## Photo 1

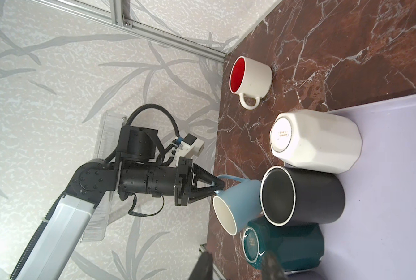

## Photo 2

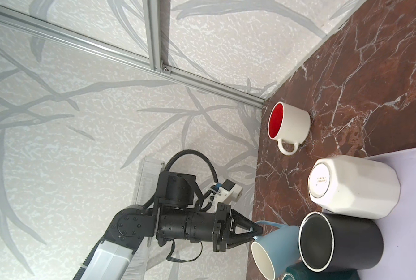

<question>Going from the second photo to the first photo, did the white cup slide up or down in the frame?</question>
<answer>Up.</answer>
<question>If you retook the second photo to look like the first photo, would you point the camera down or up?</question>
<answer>Down.</answer>
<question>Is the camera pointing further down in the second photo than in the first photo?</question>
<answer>No.</answer>
